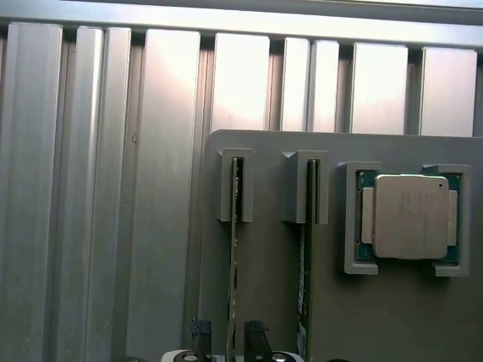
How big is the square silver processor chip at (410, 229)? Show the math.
Physical size ~ 4.3 cm
Edge pixels: (410, 259), (412, 175)
Apparent size = sqrt((412 - 410)**2 + (259 - 175)**2) = 84 px
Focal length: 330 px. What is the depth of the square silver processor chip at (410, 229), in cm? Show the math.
Depth = focal length * physical size / apparent size = 330 * 4.3 / 84 = 16.9 cm
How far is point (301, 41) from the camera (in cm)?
19.0
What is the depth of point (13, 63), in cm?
18.9
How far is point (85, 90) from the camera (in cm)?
18.9
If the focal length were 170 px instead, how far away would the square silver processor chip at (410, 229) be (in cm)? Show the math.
Depth = focal length * physical size / apparent size = 170 * 4.3 / 84 = 8.7 cm
